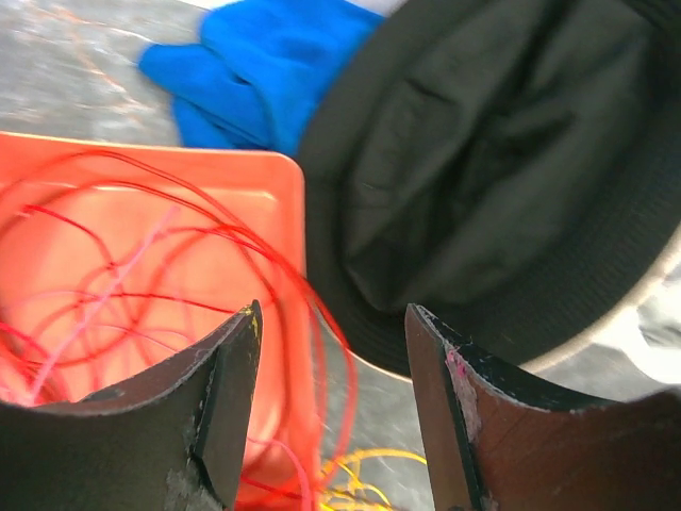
Which way is the orange tray at x=48, y=254, left or right of the gripper jaws? -> Left
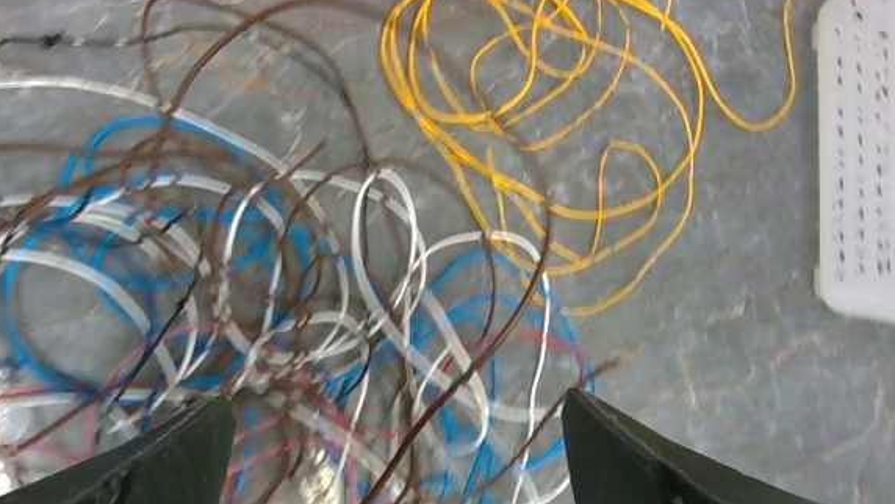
Which way is the white basket at x=855, y=30, left or right of the gripper jaws? -> Right
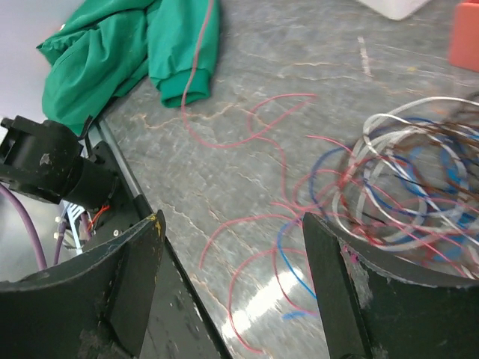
Which way is the white basket at x=400, y=13, left or right of the gripper jaws? -> Right
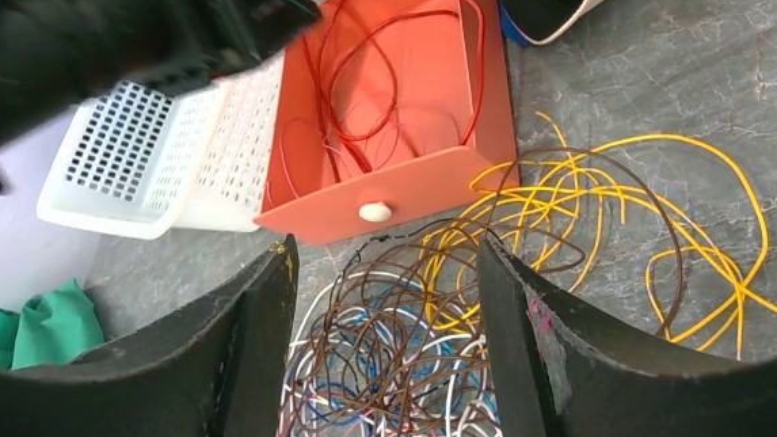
Which way is the orange box at x=326, y=194, left or right of the gripper jaws? -> Left
